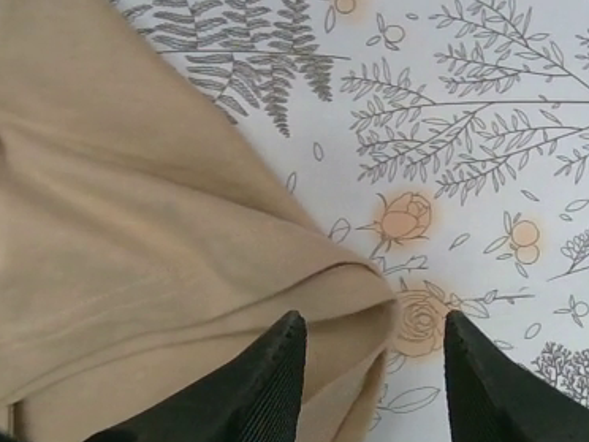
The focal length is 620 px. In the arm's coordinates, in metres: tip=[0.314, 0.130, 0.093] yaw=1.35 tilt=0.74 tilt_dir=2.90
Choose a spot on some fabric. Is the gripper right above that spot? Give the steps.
Fabric: at (84, 238)
Going straight down, the gripper lands at: (373, 274)
Offset right in the image ≈ -0.097 m
Offset up in the image ≈ 0.013 m
Image right, in the arm's axes = (cos(yaw), sin(yaw)) = (cos(1.35), sin(1.35)) = (0.219, 0.976)
Image up, in the arm's axes = (-sin(yaw), cos(yaw)) = (-0.976, 0.219)
Move = offset right * image right + offset up * image up = -0.097 * (0.219, 0.976) + 0.013 * (-0.976, 0.219) = (-0.034, -0.092) m
Goal = tip + move = (0.314, 0.130) + (-0.034, -0.092) = (0.280, 0.038) m
Length of the move = sqrt((-0.034)^2 + (-0.092)^2) = 0.098 m
Lined up (within 0.02 m)? 0.098 >= 0.02, so no
